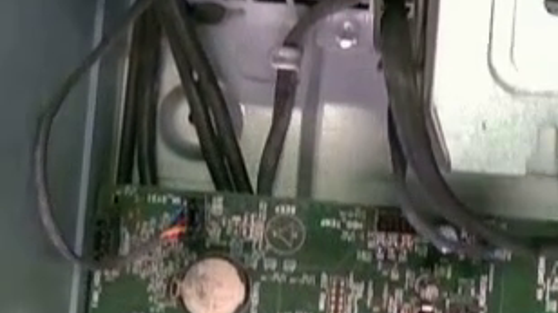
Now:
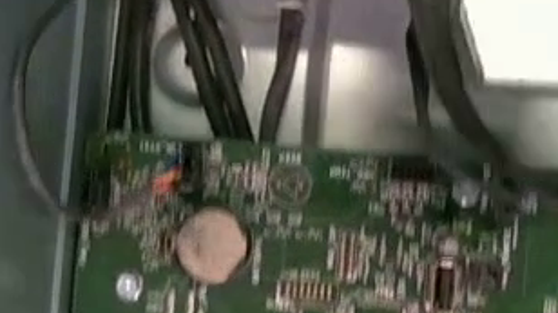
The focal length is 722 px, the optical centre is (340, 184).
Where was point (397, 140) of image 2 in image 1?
[384, 191]
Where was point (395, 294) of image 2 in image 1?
out of view
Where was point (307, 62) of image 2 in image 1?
[301, 116]
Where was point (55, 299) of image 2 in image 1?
out of view
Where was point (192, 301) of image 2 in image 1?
out of view
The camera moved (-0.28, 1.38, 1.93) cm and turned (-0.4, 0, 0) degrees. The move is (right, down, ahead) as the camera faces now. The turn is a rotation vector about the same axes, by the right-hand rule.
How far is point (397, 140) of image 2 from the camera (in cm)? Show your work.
Match in image 1: (384, 191)
Lens distortion: small
Corrected for the turn = (384, 191) rotated by (0.4, 0, 0) degrees = (384, 186)
Disparity in y = 186 - 140 = 46 px
Pixels from centre = 186 - 184 = 2 px
Depth = (focal length * move down - pixels from centre * move ahead) / disparity = (722 * 1.38 - 2 * 1.93) / 46 = (996.36 - 3.86) / 46 = 992.5 / 46 = 21.6 cm
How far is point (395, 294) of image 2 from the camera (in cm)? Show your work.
Match in image 1: out of view, so can't triangulate
Depth ≈ 20.7 cm
